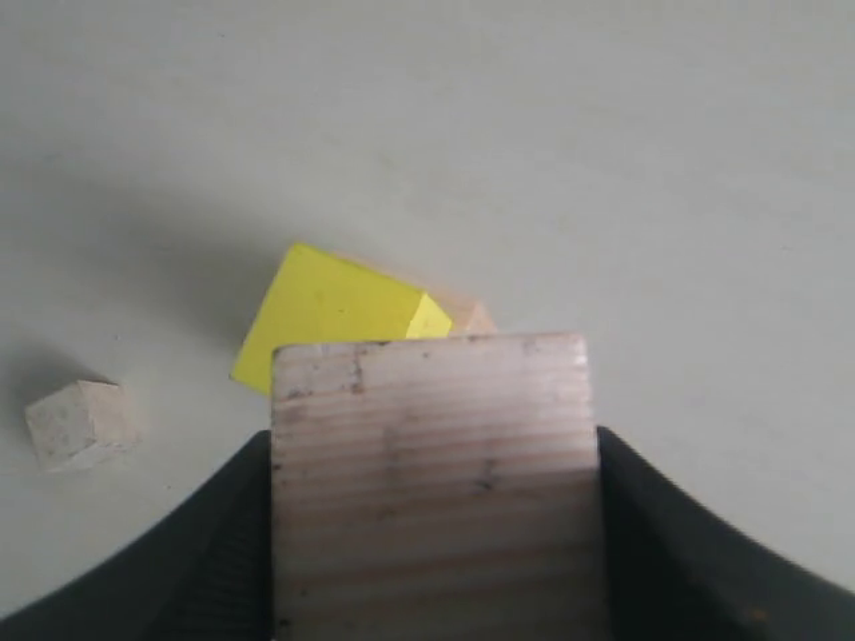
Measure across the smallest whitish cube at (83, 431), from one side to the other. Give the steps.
True size ≈ 4.8 cm
Edge pixels: (62, 389), (98, 461)
Size in pixels = sqrt((98 - 62)^2 + (461 - 389)^2) = 80 px
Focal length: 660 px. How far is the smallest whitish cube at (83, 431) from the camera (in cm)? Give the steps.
Depth = focal length * true size / size in pixels = 660 * 4.8 / 80 = 39.6 cm
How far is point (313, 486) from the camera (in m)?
0.097
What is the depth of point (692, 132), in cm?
38.3
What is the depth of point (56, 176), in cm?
47.4
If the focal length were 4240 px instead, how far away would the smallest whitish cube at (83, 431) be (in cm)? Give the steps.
Depth = focal length * true size / size in pixels = 4240 * 4.8 / 80 = 254.4 cm
